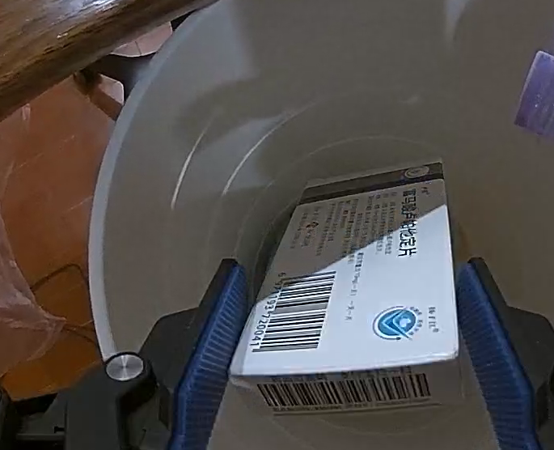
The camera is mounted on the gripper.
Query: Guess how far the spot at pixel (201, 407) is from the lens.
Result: Estimated at 8.4cm.
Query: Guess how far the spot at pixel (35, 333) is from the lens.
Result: Estimated at 61.8cm.
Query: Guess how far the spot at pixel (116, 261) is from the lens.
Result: Estimated at 15.6cm.
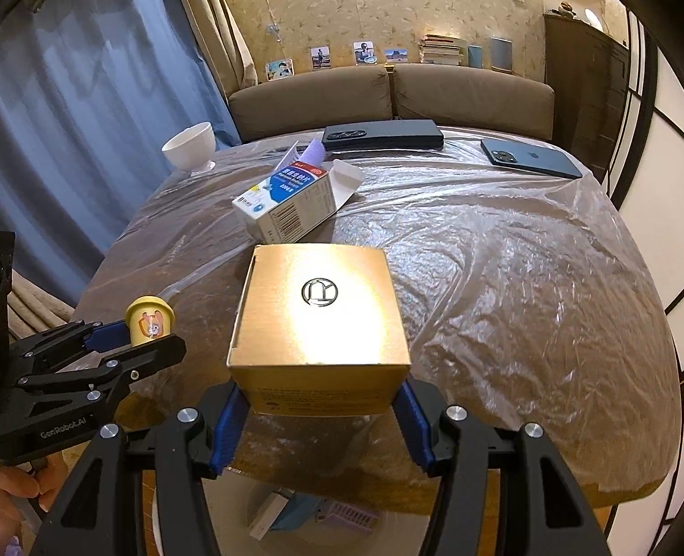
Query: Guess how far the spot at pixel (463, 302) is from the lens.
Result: Estimated at 18.4cm.
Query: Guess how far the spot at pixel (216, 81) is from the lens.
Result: Estimated at 124.3cm.
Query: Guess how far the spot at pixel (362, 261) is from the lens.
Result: Estimated at 10.9cm.
